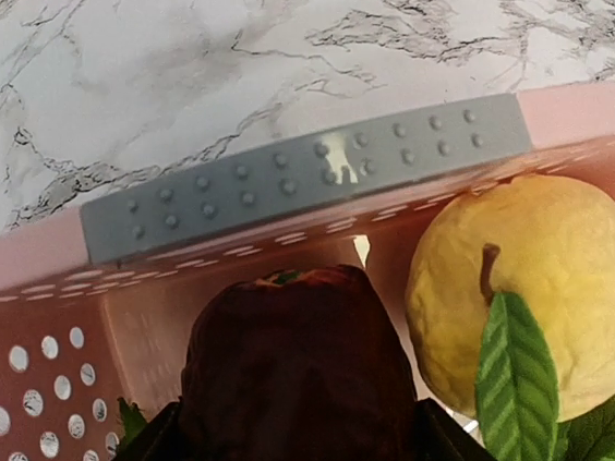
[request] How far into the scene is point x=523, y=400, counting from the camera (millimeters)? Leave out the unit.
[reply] 61
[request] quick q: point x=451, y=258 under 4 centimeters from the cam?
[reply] no
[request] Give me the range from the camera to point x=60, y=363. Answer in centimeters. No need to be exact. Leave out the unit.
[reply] 10
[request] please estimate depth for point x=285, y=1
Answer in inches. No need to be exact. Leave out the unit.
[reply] 6
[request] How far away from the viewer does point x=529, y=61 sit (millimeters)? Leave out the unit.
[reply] 140
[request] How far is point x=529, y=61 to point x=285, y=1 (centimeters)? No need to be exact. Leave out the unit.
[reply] 12
